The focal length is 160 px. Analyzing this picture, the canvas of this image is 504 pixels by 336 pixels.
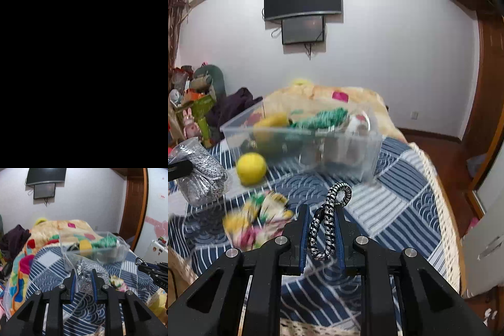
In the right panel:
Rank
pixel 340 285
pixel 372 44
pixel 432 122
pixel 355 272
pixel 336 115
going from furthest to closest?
pixel 432 122, pixel 372 44, pixel 336 115, pixel 340 285, pixel 355 272

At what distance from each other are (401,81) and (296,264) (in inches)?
70.38

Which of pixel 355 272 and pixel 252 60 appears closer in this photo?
pixel 355 272

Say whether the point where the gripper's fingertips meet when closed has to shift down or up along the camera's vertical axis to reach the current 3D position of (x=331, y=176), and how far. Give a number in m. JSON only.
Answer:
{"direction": "up", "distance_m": 0.027}

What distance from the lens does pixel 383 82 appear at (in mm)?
1419

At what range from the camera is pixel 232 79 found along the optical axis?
1.292 metres

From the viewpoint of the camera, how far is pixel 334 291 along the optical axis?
0.115 metres

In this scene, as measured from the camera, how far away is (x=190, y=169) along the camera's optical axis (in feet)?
0.393

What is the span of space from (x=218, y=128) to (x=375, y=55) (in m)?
1.458

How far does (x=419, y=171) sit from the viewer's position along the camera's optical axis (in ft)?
0.833

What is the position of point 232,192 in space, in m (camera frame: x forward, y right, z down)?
(0.201, -0.154, 0.036)

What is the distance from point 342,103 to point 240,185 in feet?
2.051

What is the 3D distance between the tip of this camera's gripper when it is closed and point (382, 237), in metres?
0.088

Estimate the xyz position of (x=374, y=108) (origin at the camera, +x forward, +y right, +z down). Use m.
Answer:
(0.762, 0.198, -0.302)

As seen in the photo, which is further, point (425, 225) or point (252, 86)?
point (252, 86)

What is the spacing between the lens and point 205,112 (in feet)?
3.756

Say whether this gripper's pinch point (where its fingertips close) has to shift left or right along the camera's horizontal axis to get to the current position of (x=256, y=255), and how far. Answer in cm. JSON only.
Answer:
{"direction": "left", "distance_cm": 2.5}

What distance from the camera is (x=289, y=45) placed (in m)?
1.154

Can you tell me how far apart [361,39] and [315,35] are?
16.86 inches

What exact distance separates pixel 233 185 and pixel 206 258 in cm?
12.6

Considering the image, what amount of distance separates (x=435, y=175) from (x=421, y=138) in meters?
1.735

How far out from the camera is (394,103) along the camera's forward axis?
156.1 cm

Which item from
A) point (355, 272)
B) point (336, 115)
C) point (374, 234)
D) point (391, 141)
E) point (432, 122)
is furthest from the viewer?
point (432, 122)

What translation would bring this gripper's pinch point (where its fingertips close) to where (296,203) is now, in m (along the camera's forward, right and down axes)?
(0.071, -0.037, 0.006)

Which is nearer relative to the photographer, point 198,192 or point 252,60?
point 198,192

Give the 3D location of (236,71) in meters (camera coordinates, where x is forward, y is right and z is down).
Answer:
(1.239, -1.041, -1.060)

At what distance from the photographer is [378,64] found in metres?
1.301
